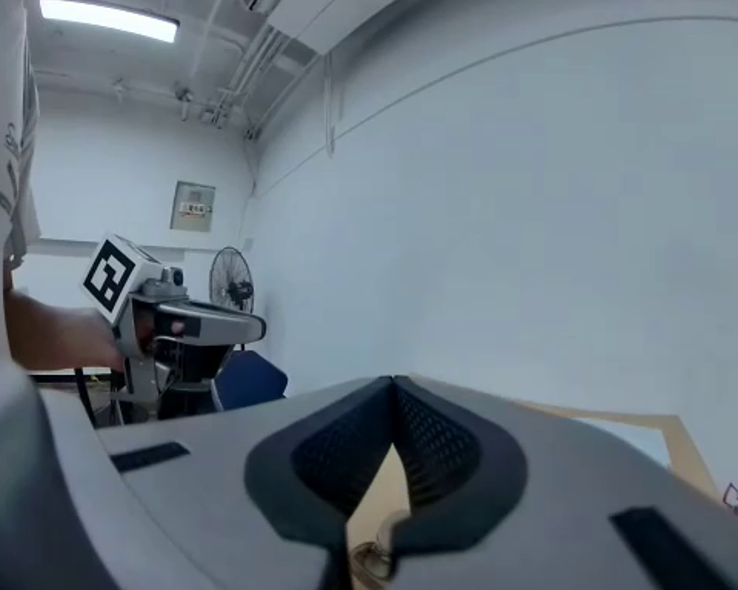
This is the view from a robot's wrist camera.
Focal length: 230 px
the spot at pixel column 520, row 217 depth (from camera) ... 25 in
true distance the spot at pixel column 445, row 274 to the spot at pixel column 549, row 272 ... 15 in
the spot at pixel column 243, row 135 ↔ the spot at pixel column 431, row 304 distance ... 126 in
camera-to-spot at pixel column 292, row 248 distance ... 71 in
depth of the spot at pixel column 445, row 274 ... 34 in
